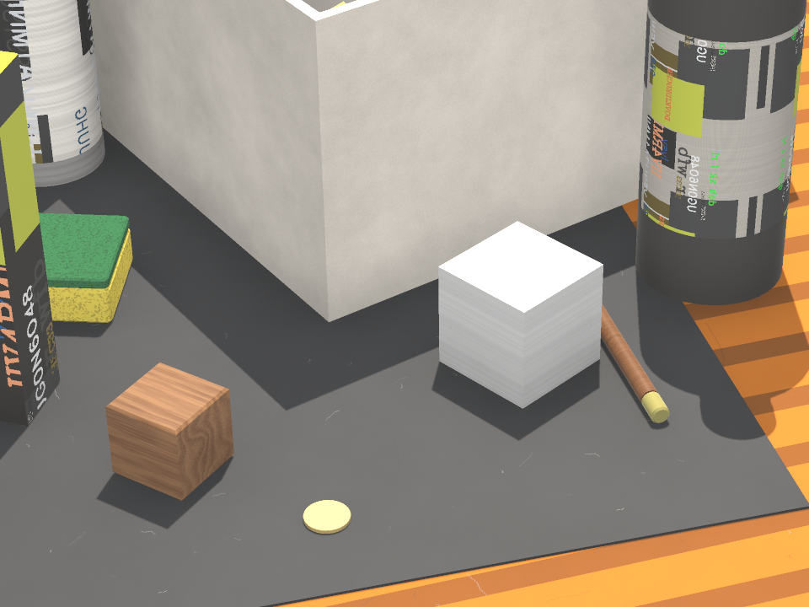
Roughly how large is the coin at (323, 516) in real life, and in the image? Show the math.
True size ≈ 2.1 cm
Edge pixels: (303, 516), (350, 516)
Size in pixels = 350 - 303 = 47 px
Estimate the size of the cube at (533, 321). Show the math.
True size ≈ 9.2 cm
Edge pixels: (438, 273), (599, 355)
Size in pixels = √((599 - 438)² + (355 - 273)²) = 181 px
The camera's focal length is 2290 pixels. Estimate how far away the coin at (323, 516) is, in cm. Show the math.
Distance from the camera = focal length × true size / size in pixels = 2290 × 2.1 / 47 = 102.3 cm
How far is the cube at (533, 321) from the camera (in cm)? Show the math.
Distance from the camera = focal length × true size / size in pixels = 2290 × 9.2 / 181 = 116.4 cm
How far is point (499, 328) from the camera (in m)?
1.081
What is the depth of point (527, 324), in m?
1.069
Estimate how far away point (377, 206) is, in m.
1.137
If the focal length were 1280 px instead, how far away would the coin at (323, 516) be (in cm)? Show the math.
Distance from the camera = focal length × true size / size in pixels = 1280 × 2.1 / 47 = 57.2 cm
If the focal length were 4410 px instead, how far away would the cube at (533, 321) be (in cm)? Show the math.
Distance from the camera = focal length × true size / size in pixels = 4410 × 9.2 / 181 = 224.2 cm
